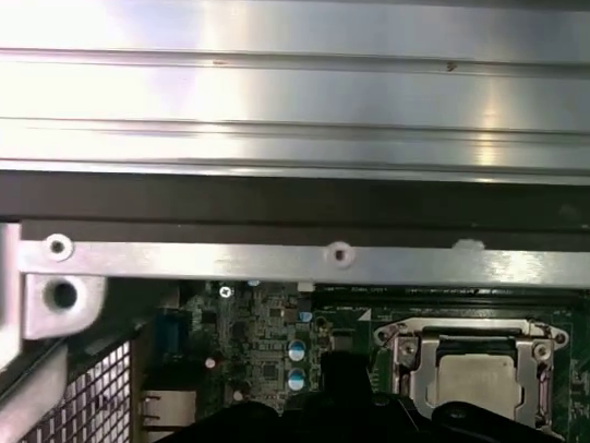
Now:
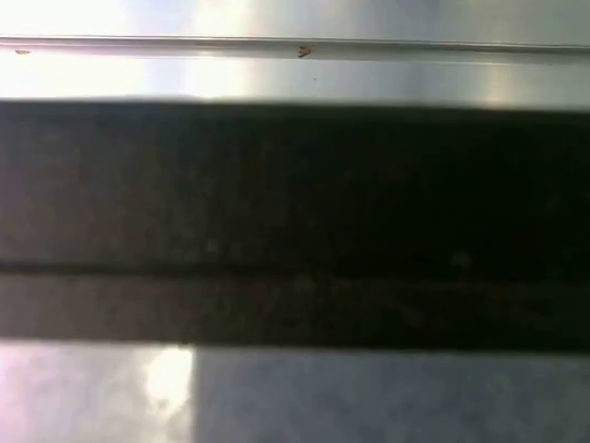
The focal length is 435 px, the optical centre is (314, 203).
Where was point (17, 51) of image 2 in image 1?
[223, 66]
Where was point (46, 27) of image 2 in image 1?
[247, 46]
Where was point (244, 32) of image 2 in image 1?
[409, 52]
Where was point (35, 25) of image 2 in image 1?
[238, 45]
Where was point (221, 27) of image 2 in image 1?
[388, 47]
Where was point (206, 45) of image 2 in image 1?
[376, 61]
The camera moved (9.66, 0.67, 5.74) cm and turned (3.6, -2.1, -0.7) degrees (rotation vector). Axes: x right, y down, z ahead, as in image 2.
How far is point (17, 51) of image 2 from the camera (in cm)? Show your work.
Match in image 1: (223, 66)
Lens distortion: small
Without the rotation = (223, 66) rotated by (-3.6, 2.1, 0.7) degrees = (242, 95)
Shift in x = 242 - 17 = 225 px
Pixels from centre = 242 - 314 = -72 px
Depth = (focal length * move right - pixels from centre * move ahead) / shift = (435 * 9.66 - (-72) * 5.74) / 225 = (4202.1 - (-413.28)) / 225 = 4615.38 / 225 = 20.5 cm
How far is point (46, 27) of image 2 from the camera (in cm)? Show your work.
Match in image 1: (247, 46)
Lens distortion: small
Without the rotation = (247, 46) rotated by (-3.6, 2.1, 0.7) degrees = (266, 76)
Shift in x = 266 - 46 = 220 px
Pixels from centre = 266 - 314 = -48 px
Depth = (focal length * move right - pixels from centre * move ahead) / shift = (435 * 9.66 - (-48) * 5.74) / 220 = (4202.1 - (-275.52)) / 220 = 4477.62 / 220 = 20.4 cm
